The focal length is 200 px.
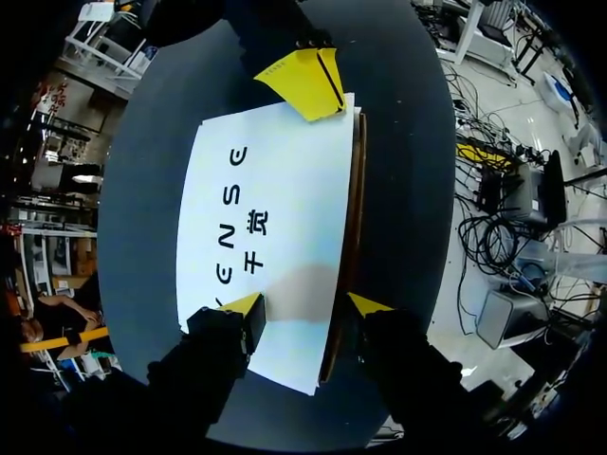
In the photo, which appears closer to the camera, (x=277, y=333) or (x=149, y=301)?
(x=277, y=333)

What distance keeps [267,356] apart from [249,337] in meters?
0.061

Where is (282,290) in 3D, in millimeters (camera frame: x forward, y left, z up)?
(102, 12, -36)

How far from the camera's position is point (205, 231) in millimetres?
129

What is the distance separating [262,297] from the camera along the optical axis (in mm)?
102

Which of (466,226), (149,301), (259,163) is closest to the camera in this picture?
(259,163)

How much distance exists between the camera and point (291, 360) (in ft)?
0.362

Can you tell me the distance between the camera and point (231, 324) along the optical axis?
6.9 cm

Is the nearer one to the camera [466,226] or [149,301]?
[149,301]

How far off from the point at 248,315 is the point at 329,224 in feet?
0.204

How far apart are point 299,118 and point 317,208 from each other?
0.060 m

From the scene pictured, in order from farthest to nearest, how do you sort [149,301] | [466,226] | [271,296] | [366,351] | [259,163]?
[466,226], [149,301], [259,163], [271,296], [366,351]

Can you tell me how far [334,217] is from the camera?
0.106 metres

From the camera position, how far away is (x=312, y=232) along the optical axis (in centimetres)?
10.9

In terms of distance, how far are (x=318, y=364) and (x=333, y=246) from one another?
7.8 cm

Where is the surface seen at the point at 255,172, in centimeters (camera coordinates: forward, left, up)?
(12.5, 3.2, 3.3)

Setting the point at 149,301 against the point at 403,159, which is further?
the point at 149,301

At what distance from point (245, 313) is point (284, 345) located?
51 millimetres

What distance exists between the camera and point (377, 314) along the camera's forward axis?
0.076 m

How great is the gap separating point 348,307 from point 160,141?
31.7 centimetres

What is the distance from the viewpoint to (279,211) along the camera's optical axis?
0.106 metres

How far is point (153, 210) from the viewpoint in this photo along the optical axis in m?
0.217

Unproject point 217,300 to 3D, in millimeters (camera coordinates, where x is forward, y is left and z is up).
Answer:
(122, 60, -54)
